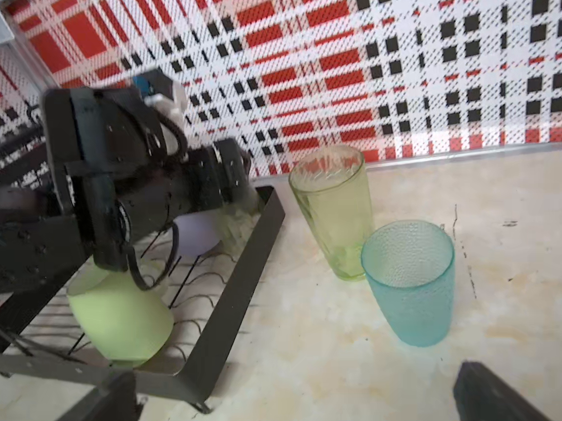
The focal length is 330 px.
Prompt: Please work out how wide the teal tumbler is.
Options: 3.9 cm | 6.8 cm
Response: 6.8 cm

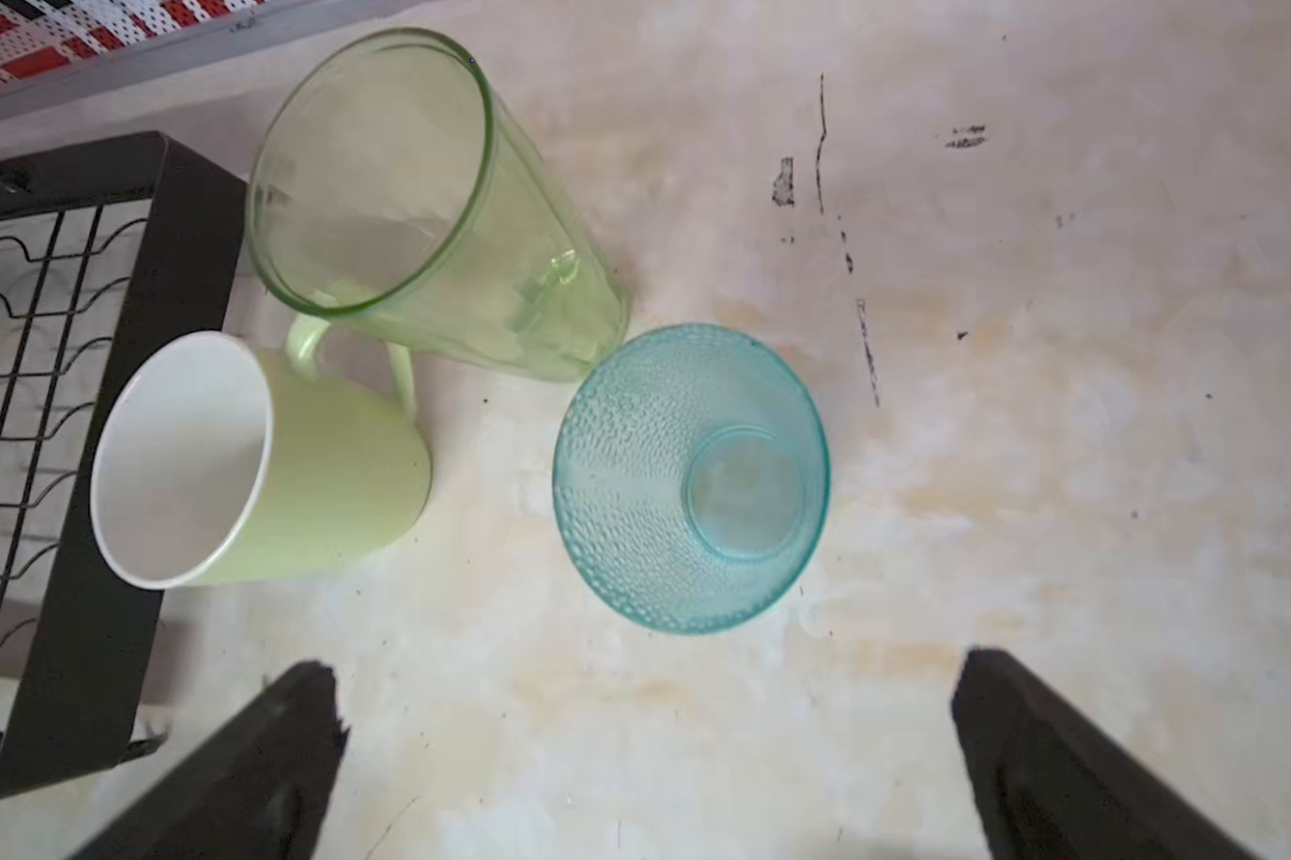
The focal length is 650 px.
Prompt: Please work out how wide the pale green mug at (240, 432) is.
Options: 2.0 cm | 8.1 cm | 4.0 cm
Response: 8.1 cm

